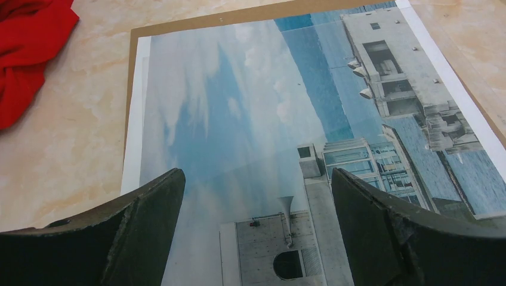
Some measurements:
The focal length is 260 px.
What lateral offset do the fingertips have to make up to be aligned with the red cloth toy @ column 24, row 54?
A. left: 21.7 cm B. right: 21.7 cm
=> A. left: 21.7 cm
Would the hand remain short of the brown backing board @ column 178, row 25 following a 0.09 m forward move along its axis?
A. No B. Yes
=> B. Yes
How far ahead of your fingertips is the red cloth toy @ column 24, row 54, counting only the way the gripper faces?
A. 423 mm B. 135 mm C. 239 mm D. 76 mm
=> B. 135 mm
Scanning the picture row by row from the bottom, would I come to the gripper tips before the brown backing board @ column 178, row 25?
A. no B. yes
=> B. yes
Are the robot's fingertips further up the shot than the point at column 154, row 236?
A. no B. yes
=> B. yes
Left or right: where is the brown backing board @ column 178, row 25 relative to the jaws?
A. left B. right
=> A. left
